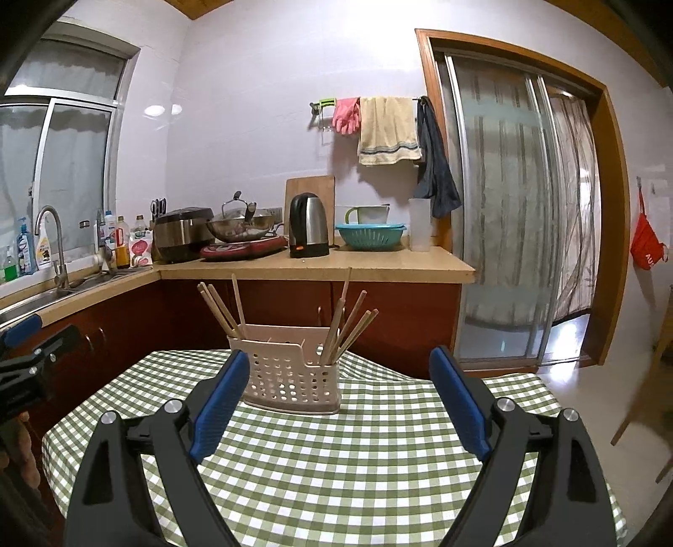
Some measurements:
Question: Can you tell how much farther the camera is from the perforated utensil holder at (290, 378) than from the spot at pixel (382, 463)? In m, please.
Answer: 0.099

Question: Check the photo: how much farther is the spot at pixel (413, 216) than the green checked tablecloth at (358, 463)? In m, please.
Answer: 0.665

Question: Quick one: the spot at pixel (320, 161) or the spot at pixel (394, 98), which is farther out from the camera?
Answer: spot at pixel (320, 161)

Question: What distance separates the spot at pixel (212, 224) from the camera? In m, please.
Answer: 0.954

